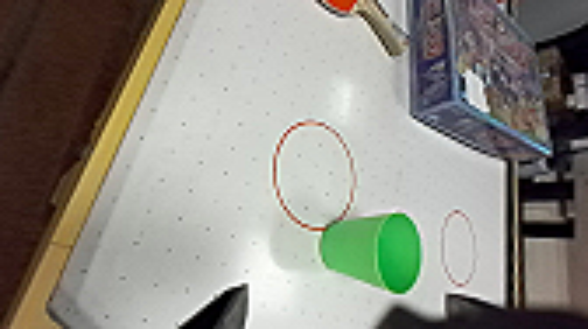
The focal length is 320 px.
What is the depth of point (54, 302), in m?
0.210
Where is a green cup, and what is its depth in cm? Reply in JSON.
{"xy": [369, 246], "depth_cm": 28.9}
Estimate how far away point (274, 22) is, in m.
0.360
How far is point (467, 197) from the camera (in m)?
0.587
